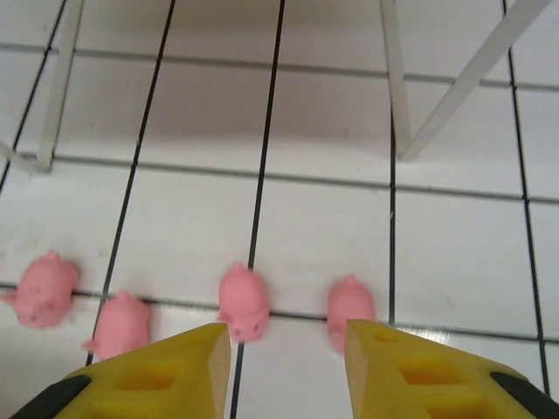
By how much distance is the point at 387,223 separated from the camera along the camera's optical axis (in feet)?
0.831

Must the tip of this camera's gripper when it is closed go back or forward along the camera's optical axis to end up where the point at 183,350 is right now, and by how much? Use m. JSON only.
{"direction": "back", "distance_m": 0.019}

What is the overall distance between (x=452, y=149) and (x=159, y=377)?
0.882ft

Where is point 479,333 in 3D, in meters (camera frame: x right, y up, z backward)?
(0.136, -0.082, -0.231)

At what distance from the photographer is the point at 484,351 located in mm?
228

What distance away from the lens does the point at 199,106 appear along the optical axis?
28.2 centimetres

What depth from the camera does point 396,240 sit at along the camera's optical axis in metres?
0.250

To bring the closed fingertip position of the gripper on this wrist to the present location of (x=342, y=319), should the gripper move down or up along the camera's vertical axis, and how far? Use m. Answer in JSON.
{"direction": "down", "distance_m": 0.031}

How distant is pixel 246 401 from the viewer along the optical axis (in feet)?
0.724

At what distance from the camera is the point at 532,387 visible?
5.8 centimetres

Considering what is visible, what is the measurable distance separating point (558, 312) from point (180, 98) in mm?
322

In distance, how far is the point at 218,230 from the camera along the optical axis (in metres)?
0.253

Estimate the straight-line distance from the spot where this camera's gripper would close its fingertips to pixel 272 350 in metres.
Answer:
0.148

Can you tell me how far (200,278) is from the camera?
24.3 cm

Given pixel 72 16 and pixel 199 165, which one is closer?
pixel 199 165

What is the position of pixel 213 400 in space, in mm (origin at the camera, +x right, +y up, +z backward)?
(-14, -41, -74)

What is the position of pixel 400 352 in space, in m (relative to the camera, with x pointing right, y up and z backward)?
(0.025, -0.029, -0.071)

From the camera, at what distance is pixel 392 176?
263 mm

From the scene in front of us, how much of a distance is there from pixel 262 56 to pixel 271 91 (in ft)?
0.118

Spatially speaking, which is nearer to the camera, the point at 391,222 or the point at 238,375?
the point at 238,375

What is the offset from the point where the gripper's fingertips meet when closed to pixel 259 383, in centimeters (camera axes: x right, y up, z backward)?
(-1.5, -7.7, -13.1)

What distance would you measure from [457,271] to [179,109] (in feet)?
0.808

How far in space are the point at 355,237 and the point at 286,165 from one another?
76 millimetres

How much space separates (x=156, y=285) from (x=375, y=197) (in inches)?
6.72

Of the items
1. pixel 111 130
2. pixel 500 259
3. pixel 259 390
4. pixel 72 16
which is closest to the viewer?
pixel 259 390

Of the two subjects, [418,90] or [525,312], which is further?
[418,90]

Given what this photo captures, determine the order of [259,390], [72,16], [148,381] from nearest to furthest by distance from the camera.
[148,381], [259,390], [72,16]
